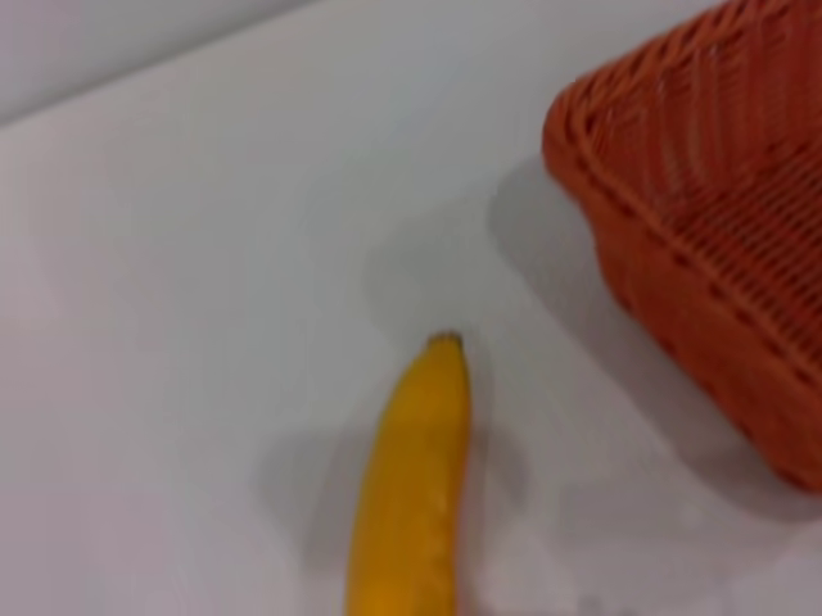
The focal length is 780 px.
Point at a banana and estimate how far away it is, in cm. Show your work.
Position in the image: (414, 475)
Edges: (364, 471), (464, 479)
Apparent size = √((464 - 364)² + (479 - 471)²) = 100 px
Physical size ≈ 3.7 cm
Depth = focal length × physical size / apparent size = 780 × 3.7 / 100 = 28.9 cm
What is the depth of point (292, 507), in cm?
31.3
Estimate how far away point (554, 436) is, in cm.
31.9
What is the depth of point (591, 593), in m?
0.29
